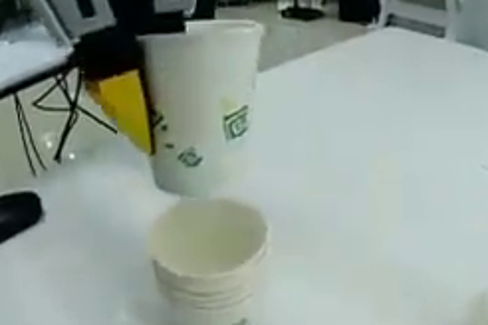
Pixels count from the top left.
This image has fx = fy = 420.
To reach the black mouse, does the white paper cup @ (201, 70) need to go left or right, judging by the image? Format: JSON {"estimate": "left"}
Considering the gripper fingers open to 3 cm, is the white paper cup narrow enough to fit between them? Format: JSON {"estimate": false}
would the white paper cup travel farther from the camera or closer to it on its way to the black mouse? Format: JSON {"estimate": "farther"}
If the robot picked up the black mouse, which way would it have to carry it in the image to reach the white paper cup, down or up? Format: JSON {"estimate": "up"}
